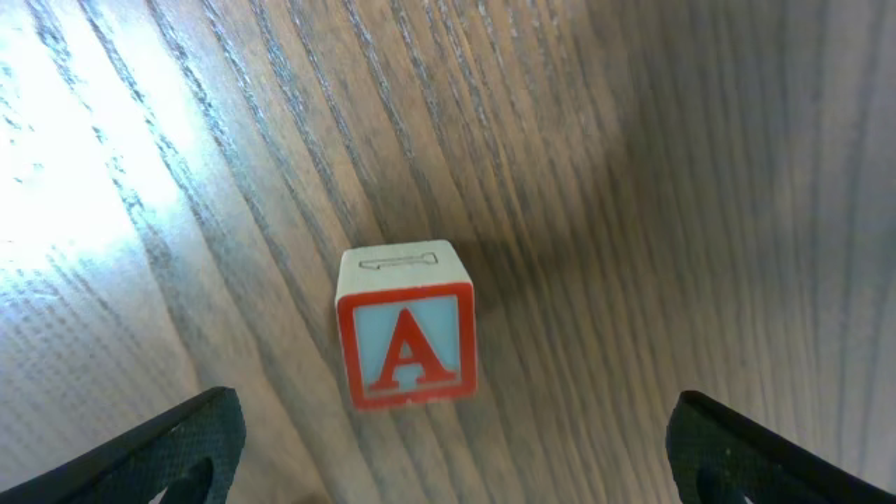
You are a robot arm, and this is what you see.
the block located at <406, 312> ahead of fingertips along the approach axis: 1.2 cm
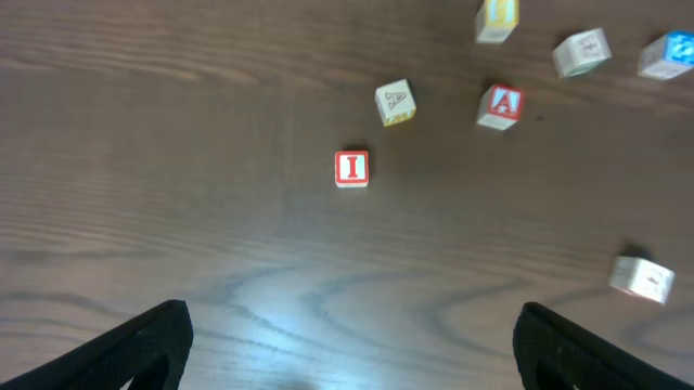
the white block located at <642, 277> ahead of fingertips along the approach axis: 17.4 cm
